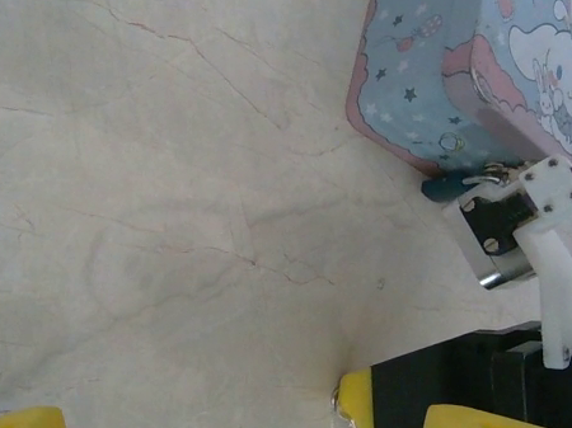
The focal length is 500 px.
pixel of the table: (x=95, y=191)
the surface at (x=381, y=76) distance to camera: 261mm
